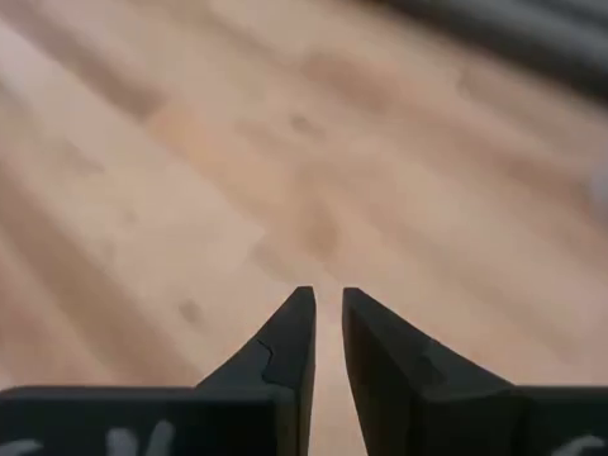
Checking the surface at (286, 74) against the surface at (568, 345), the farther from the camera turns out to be the surface at (286, 74).
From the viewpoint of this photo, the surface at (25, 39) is 38.6cm away.
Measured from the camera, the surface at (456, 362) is 6.6cm away.
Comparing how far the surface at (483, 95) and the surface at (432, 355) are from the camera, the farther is the surface at (483, 95).
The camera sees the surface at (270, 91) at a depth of 33.3cm.
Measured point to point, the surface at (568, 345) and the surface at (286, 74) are 27.4cm apart.
